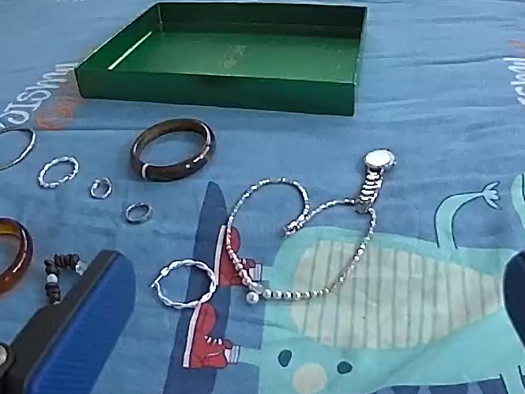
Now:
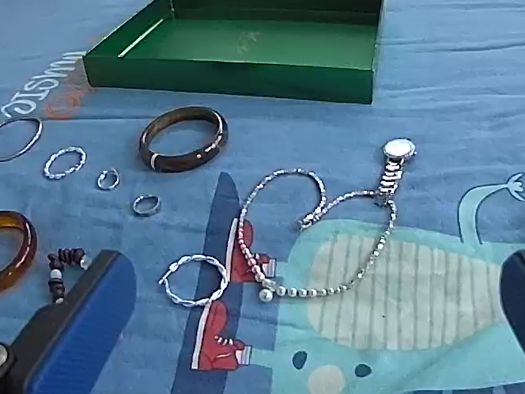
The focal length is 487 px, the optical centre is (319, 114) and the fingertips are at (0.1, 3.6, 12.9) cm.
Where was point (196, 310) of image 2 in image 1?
[187, 312]
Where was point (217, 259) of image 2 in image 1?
[206, 263]
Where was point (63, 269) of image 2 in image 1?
[59, 274]
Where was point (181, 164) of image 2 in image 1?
[171, 174]
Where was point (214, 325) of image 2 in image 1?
[204, 326]
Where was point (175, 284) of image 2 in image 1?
[166, 288]
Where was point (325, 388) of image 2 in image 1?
[309, 385]
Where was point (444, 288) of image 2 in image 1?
[421, 291]
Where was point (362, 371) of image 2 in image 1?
[344, 368]
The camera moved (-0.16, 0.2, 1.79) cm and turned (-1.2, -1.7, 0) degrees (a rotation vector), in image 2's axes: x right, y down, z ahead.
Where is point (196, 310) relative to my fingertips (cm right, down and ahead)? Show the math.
Same point in image 1: (187, 312)
Lens distortion: too large to triangulate
Depth by eye ~ 26.2 cm
Right of the camera ~ -7.2 cm
Down from the camera ~ 11.5 cm
From the fingertips = (right, down, depth) - fingertips = (-7.2, 11.5, 26.2) - (0.1, 3.6, 12.9) = (-7.3, 7.9, 13.3) cm
Between the fingers? no
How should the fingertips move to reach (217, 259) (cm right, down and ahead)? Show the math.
Same point in image 1: (206, 263)
Lens distortion: small
Corrected for the turn = (206, 263) rotated by (1.2, 1.7, 0) degrees = (222, 251)
Parallax in y = 251 - 259 = -8 px, too small to triangulate
Depth by eye ~ 29.5 cm
Right of the camera ~ -6.4 cm
Down from the camera ~ 9.2 cm
From the fingertips = (right, down, depth) - fingertips = (-6.4, 9.2, 29.5) - (0.1, 3.6, 12.9) = (-6.5, 5.6, 16.6) cm
Between the fingers? no
